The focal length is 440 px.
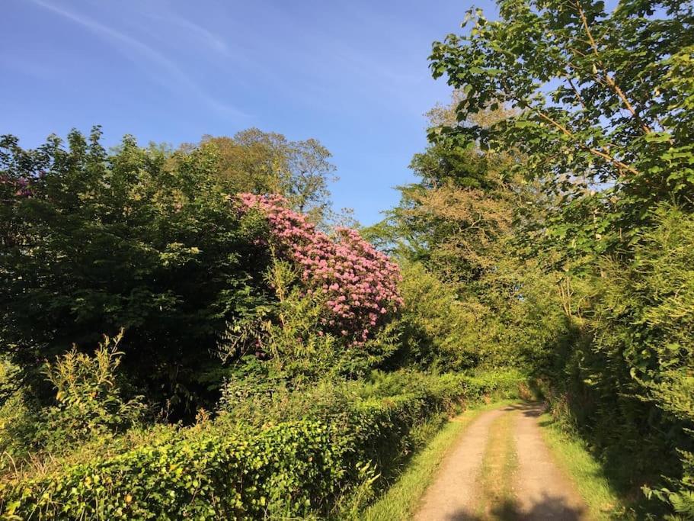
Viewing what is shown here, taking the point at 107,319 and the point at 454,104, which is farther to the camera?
the point at 454,104

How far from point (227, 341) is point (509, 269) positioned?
796 inches

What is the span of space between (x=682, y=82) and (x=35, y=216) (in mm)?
10818

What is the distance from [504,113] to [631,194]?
25.2m

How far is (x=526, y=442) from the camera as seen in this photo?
10.8 m

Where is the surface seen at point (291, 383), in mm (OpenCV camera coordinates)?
(-1008, 2224, 7914)

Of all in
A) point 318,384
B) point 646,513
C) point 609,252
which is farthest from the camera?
point 318,384

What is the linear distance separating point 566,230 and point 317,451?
457 cm

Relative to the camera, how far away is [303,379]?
7.86 m

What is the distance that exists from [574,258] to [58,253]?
1013 centimetres

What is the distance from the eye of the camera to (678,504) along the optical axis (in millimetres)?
3703

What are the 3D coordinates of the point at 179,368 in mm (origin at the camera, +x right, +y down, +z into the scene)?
(-4107, 2632, 10695)

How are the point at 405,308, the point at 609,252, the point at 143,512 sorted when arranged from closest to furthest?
the point at 143,512 < the point at 609,252 < the point at 405,308

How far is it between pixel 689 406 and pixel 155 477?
4.39m

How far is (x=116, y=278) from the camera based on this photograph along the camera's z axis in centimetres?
955

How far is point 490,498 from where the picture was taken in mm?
6805

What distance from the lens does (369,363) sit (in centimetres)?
1147

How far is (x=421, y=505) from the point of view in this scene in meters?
6.61

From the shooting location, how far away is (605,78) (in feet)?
21.4

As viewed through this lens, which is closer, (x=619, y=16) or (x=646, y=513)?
(x=646, y=513)

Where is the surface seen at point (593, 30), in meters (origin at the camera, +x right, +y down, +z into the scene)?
(3.73, -3.46, 6.59)

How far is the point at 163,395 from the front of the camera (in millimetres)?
10398

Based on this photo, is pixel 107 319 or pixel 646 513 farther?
pixel 107 319
